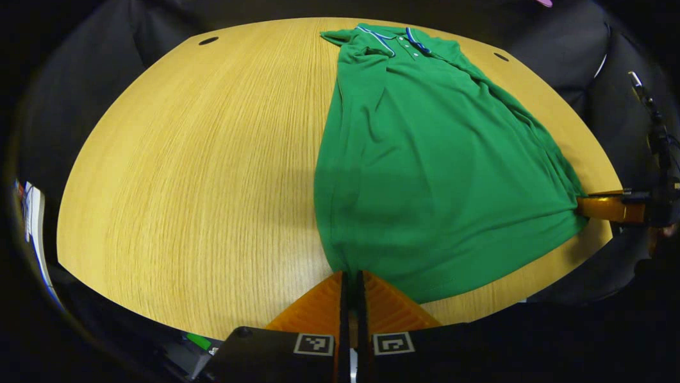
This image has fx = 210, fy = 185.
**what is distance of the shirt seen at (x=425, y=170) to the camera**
Around 6.6 in

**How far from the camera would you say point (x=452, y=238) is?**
Around 5.6 in

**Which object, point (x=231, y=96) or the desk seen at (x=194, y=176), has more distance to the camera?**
Point (x=231, y=96)

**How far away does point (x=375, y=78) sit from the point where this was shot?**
Around 8.5 in

